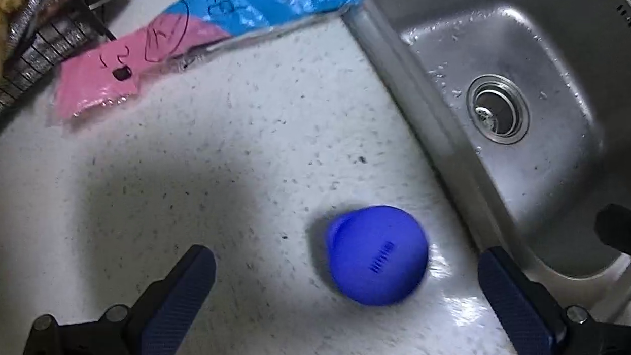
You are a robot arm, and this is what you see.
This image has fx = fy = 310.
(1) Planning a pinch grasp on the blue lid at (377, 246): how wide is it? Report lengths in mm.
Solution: Around 42 millimeters, I'd say.
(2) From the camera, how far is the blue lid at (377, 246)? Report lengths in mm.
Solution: Looks like 122 millimeters.
